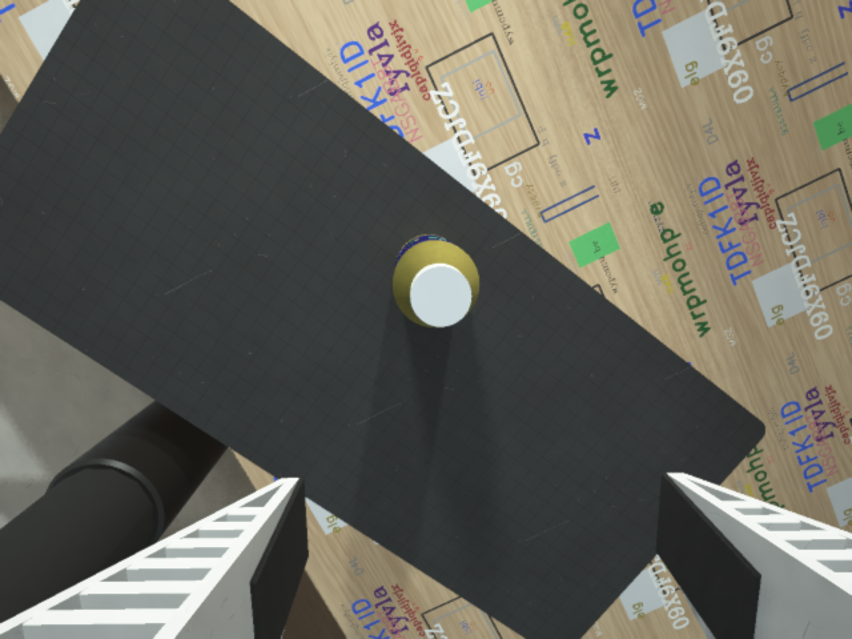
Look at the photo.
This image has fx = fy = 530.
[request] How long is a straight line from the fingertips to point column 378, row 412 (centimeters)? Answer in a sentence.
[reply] Point column 378, row 412 sits 32.4 cm from the gripper's fingertips.
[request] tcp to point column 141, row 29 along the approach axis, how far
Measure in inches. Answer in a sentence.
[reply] The forward offset of point column 141, row 29 from the gripper's fingertips along the gripper's pointing direction is 11.7 in.
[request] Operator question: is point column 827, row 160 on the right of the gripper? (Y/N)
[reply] Y
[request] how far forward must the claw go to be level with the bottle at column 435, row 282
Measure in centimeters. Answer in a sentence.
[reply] Depth-wise, along the approach, the bottle at column 435, row 282 lies in front of the fingers by 16.7 cm.
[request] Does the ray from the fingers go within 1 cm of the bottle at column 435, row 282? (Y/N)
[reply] N
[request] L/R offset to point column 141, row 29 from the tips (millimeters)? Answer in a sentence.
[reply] The side-to-side move that centers the gripper on point column 141, row 29 is 201 mm left.
